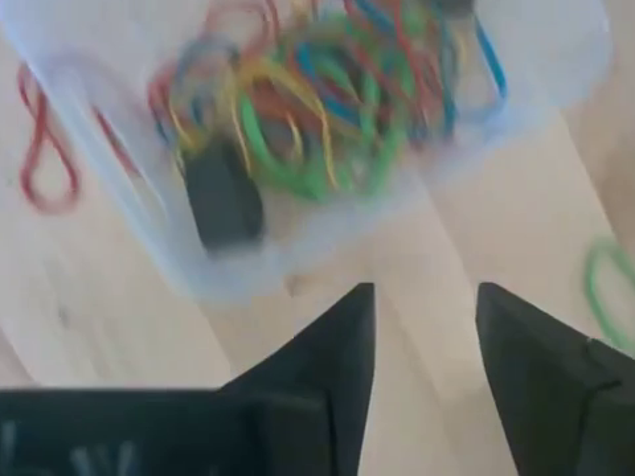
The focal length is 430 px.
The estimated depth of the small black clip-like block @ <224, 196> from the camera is 19 centimeters.
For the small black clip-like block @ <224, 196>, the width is 3 centimeters.
